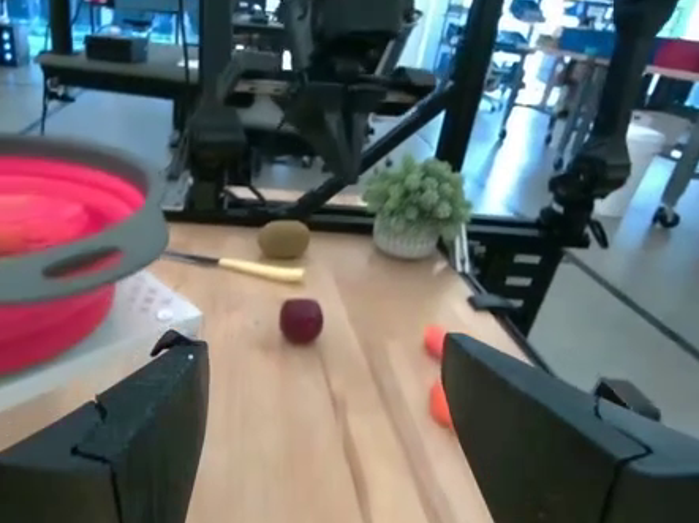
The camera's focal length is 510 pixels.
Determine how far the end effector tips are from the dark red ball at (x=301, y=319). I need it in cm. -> 41.0 centimetres
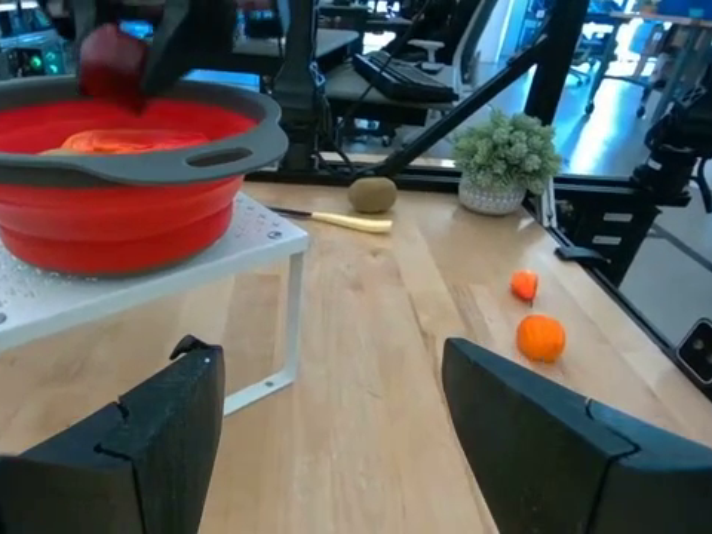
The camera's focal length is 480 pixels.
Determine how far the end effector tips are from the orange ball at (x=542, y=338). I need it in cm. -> 38.8 centimetres
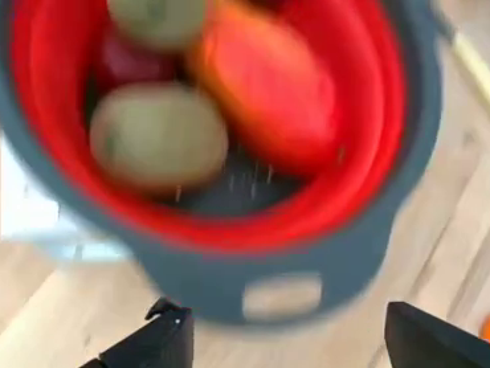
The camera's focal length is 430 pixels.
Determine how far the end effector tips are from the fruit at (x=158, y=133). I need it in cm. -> 10.7 centimetres
